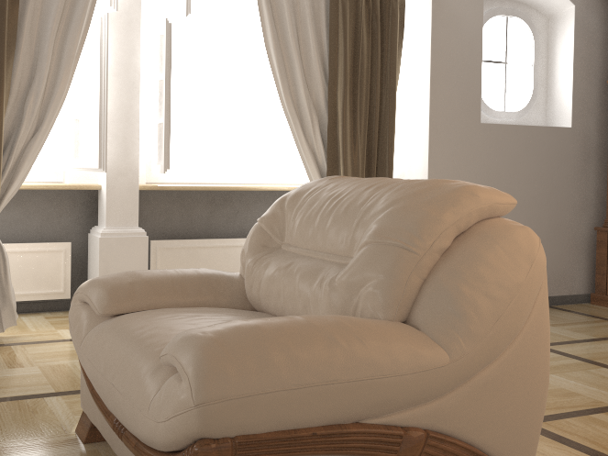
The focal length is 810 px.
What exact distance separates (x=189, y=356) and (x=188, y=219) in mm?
3761

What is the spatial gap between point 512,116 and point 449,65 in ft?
2.66

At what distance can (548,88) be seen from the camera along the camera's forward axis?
594 centimetres

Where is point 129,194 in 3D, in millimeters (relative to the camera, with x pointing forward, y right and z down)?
(4895, -1056, -206)

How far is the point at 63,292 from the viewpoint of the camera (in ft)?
16.4

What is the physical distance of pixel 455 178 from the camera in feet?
17.5

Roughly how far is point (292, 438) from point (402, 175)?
3856mm

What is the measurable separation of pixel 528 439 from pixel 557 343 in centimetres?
250

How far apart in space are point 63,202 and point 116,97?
777mm

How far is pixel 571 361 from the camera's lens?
4056 mm

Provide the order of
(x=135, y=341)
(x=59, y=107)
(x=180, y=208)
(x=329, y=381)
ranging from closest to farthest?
(x=329, y=381)
(x=135, y=341)
(x=59, y=107)
(x=180, y=208)

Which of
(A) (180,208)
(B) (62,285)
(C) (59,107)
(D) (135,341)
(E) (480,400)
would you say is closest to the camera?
(E) (480,400)

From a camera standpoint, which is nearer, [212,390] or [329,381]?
[212,390]

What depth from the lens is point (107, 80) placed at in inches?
181

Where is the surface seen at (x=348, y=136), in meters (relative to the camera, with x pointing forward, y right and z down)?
(4.98, 0.27, -0.56)

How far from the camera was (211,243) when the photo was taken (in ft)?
17.8

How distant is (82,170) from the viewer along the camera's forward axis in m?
4.83

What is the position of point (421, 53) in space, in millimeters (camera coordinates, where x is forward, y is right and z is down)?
(5264, 762, -1133)

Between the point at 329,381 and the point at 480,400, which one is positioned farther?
the point at 480,400

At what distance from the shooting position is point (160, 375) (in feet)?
6.44

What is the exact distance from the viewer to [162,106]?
16.6 ft

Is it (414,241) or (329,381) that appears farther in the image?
(414,241)

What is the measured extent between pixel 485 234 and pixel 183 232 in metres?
3.55
